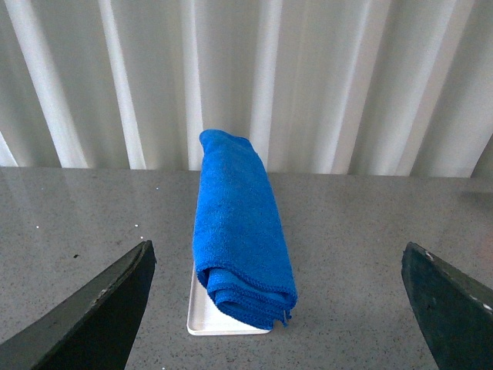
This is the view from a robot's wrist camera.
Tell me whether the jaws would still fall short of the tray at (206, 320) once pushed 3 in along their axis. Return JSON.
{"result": true}
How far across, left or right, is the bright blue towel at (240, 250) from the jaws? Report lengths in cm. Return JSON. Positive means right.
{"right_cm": -1.4}
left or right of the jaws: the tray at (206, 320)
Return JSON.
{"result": "left"}
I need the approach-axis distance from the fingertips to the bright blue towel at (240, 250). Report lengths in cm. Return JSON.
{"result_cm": 15.0}
